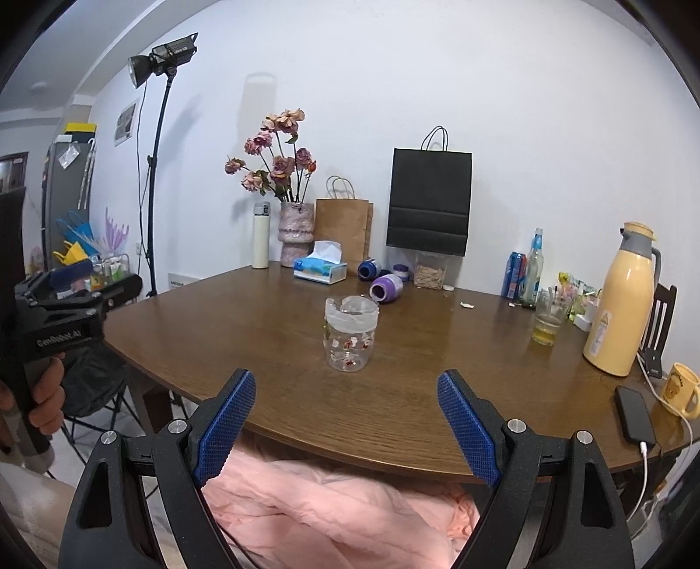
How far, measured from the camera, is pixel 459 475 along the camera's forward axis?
0.636 feet

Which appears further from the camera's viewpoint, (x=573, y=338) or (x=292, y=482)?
(x=573, y=338)

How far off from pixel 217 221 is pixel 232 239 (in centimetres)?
13.3

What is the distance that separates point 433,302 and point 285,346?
45.4 cm

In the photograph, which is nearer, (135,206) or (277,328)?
(277,328)

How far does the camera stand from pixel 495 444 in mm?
62

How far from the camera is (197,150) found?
108.4 cm

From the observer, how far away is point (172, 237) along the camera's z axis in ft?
4.184

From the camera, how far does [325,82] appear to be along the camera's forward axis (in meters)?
0.825

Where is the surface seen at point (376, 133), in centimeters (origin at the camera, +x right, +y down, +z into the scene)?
(11.1, -59.2, 84.0)

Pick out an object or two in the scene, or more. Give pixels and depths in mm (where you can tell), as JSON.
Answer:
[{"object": "cup", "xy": [350, 333], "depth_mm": 336}, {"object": "tissue box", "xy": [320, 266], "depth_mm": 776}, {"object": "yellow mug", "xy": [680, 388]}, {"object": "black paper bag", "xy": [430, 197], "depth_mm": 742}, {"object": "little yellow liquid", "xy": [550, 317], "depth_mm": 456}, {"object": "purple container", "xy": [386, 288], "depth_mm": 637}]

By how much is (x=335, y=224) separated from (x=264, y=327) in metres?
0.564

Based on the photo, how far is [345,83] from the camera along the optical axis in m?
0.807

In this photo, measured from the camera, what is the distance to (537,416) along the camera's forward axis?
0.858 ft

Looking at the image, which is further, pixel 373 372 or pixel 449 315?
pixel 449 315

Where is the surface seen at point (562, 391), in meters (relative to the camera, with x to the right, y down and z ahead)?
(0.348, 0.151, 0.309)

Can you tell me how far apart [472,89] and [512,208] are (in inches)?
18.34

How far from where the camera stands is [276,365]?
35.6 centimetres
